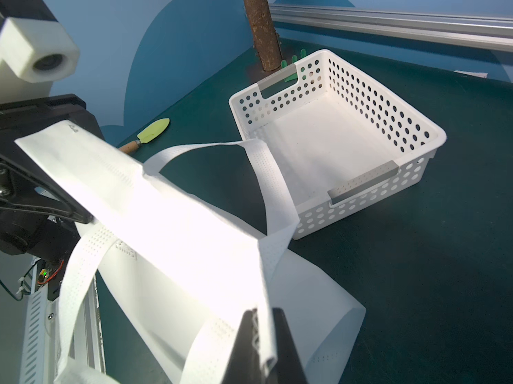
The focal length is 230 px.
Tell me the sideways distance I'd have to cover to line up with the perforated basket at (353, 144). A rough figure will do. Right: 0.17 meters
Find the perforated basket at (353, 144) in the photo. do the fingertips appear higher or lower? Lower
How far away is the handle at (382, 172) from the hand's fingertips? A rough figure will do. 0.23 meters
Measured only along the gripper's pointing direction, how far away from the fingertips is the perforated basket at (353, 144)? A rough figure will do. 0.33 meters
